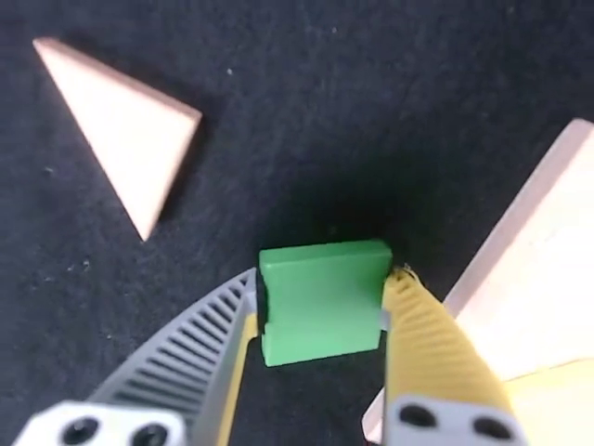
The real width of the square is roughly 3.2 cm.
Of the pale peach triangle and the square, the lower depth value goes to the pale peach triangle.
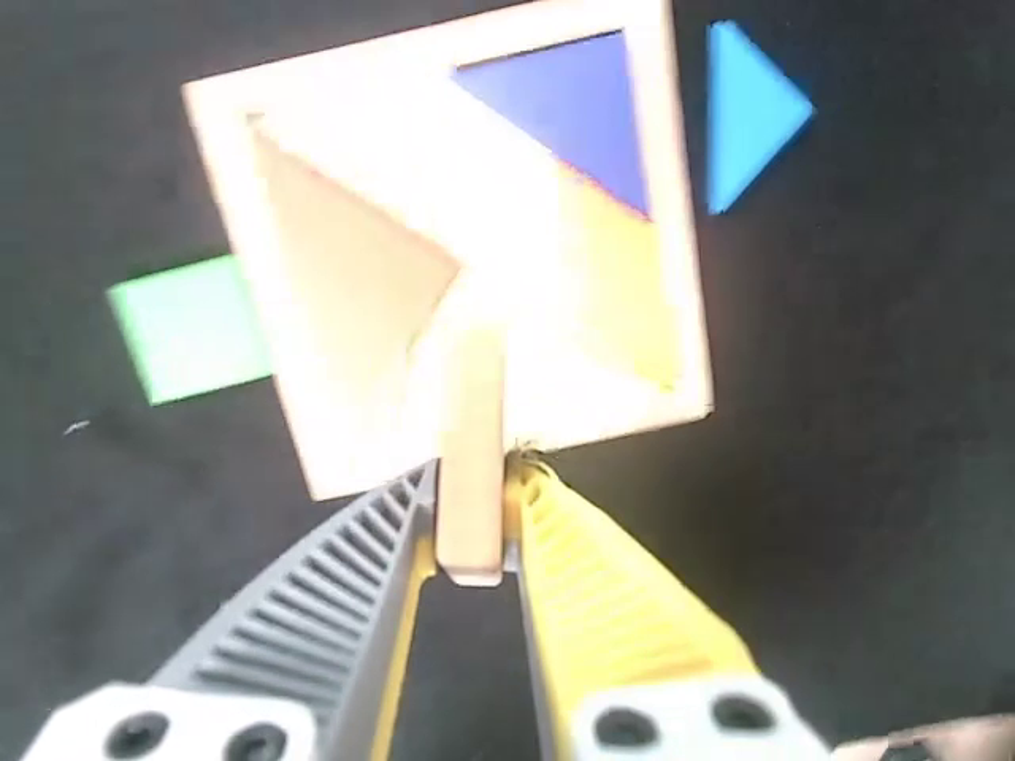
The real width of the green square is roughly 3.9 cm.
